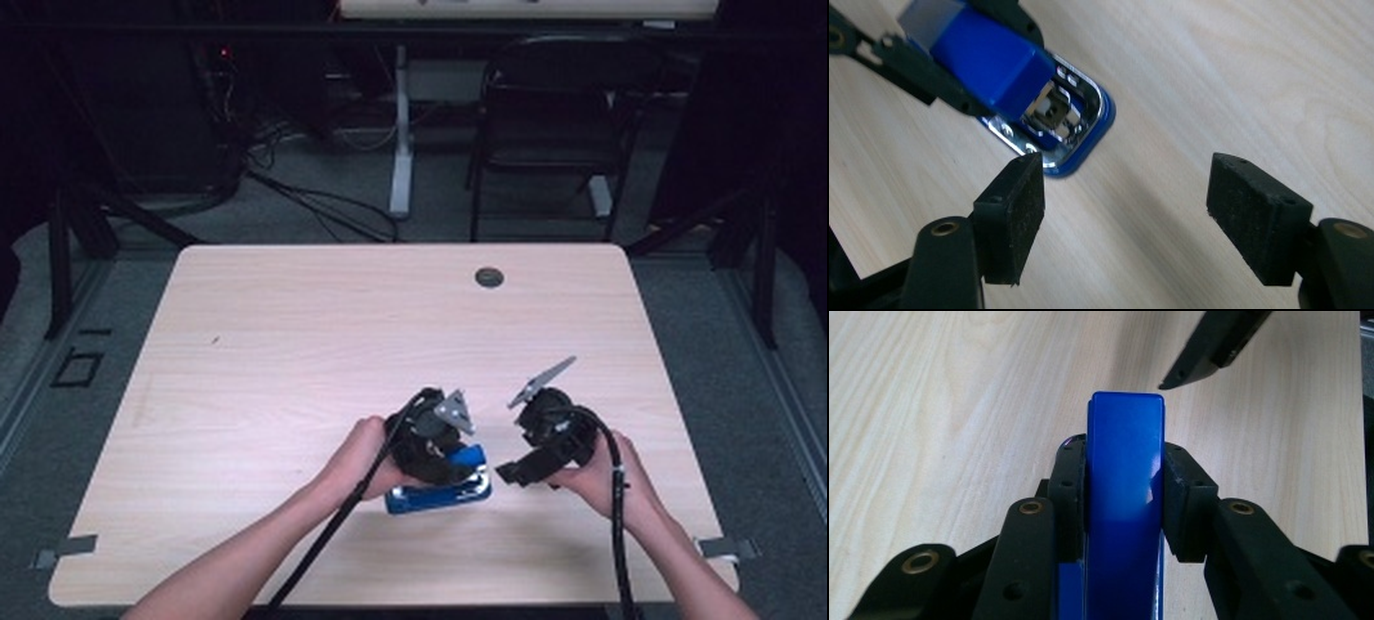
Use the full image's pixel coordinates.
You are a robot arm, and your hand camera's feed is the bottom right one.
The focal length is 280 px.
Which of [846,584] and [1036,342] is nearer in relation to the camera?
[846,584]

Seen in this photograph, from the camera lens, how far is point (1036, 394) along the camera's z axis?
169mm

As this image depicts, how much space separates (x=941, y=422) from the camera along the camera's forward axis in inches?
6.37

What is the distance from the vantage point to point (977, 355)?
17.5 cm

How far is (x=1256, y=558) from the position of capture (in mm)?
55

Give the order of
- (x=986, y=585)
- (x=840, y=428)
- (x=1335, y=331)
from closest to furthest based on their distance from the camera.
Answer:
(x=986, y=585)
(x=840, y=428)
(x=1335, y=331)

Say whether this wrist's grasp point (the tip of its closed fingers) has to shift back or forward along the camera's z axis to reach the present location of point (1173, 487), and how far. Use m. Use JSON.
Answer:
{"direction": "back", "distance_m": 0.038}

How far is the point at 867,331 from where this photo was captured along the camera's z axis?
0.18 metres

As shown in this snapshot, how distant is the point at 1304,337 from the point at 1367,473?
0.10 metres

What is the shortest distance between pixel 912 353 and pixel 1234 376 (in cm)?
20.4

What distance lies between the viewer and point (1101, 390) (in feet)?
0.56

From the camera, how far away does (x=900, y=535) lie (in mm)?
144

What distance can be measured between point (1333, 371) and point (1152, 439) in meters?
0.18

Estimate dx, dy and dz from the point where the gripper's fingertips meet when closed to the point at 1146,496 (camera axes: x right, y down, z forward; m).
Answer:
(0.002, 0.007, -0.034)

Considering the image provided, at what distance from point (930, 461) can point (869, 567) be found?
0.06 meters

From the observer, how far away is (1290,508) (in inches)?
6.17

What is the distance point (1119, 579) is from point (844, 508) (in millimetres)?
158

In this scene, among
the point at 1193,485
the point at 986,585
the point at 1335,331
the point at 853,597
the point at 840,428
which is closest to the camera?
the point at 986,585

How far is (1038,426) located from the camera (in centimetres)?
16.3

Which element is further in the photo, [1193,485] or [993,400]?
[993,400]

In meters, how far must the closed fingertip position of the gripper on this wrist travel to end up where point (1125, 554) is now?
0.04

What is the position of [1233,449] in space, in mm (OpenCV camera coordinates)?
(78, -10, 165)

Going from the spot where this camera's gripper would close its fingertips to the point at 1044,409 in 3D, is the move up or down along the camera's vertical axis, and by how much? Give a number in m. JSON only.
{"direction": "up", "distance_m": 0.035}

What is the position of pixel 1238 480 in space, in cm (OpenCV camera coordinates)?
(7.9, 0.8, 16.0)

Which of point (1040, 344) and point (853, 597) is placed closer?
point (853, 597)

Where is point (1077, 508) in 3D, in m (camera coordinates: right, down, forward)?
(-0.006, 0.011, 0.072)

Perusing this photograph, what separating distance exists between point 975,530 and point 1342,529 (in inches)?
7.91
